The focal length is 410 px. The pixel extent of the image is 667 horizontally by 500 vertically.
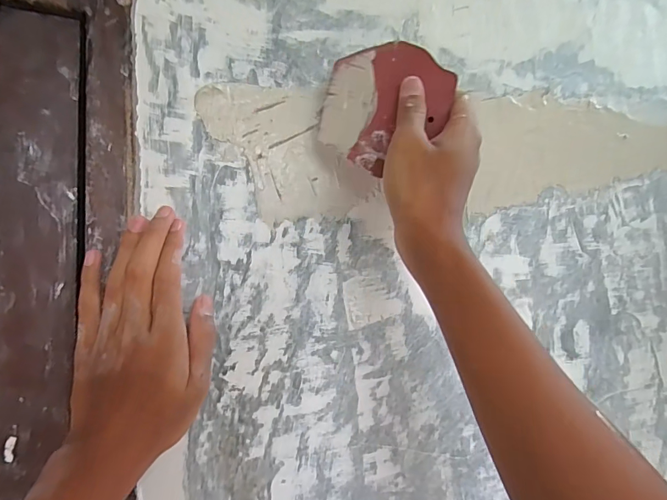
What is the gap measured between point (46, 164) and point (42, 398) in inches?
6.82

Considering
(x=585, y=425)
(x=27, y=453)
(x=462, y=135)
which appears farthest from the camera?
(x=27, y=453)

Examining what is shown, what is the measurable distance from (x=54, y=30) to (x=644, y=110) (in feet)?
1.97

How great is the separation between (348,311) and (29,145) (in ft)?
0.90

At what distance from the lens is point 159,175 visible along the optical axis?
295mm

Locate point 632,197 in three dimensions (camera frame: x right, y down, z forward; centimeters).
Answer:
(35.2, -6.2, 47.6)

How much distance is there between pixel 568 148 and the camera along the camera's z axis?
440mm

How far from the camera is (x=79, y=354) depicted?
0.907 ft

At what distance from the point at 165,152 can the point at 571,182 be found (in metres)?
0.41

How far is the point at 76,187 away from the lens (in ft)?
1.01

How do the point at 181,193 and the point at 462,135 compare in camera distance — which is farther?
the point at 181,193

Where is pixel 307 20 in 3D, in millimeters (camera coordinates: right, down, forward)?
(-22, -190, 336)

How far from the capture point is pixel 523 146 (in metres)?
0.42

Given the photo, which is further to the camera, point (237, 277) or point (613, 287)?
point (613, 287)

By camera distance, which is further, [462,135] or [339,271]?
[339,271]

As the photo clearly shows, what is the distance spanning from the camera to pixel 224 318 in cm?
31.0

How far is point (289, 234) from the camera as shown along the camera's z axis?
0.33 metres

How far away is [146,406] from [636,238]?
21.02 inches

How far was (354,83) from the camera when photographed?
31.1 centimetres

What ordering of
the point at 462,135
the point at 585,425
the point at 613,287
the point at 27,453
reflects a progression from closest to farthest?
the point at 585,425, the point at 462,135, the point at 27,453, the point at 613,287

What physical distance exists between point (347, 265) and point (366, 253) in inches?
0.83

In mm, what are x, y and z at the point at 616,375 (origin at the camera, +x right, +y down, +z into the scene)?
(321, 142, 459)

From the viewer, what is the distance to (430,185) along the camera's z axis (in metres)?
0.26
